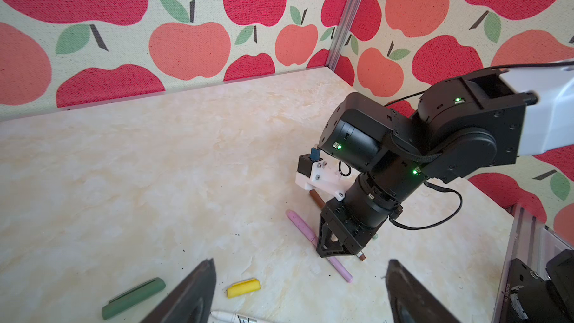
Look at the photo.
### A lid slides in horizontally and hides the yellow cap at [248, 286] only after hiding the sage green pen at [142, 291]. From which side of the image does it enter: right or left?
left

### Hooking the sage green pen at [142, 291] and towing it rightward across the picture would take it which way, away from the centre or toward the centre?
toward the centre

### Someone says the lilac-pink pen at [293, 216] is farther from the camera than the sage green pen at [142, 291]. Are they right?
yes

### If depth is the z coordinate along the optical axis, pointing away from the lens, is the depth of the lilac-pink pen at [293, 216] higher than that of the sage green pen at [142, 291]?
yes

